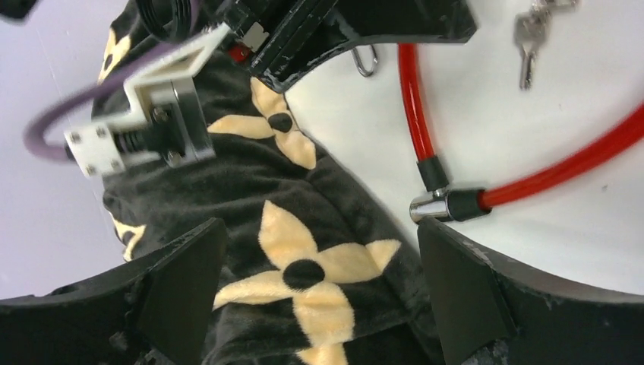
What's the depth of the surface at (20, 19) in this frame in mm?

120

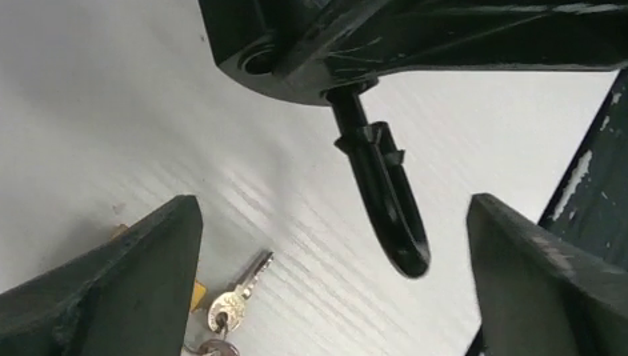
What's the depth of the surface at (194, 332) in this frame in mm?

207

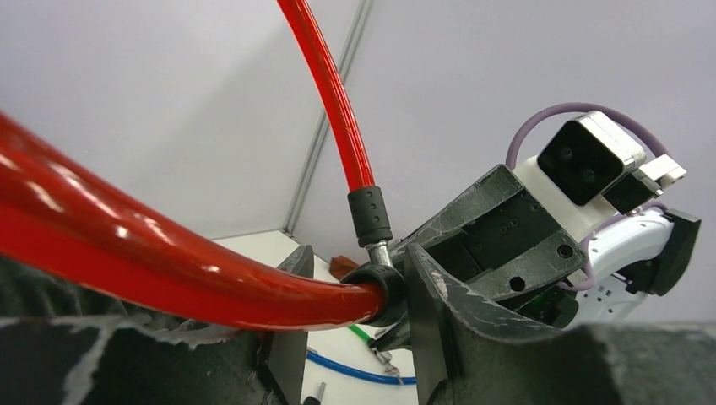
What's the depth of the surface at (153, 73) in this frame in mm?

648

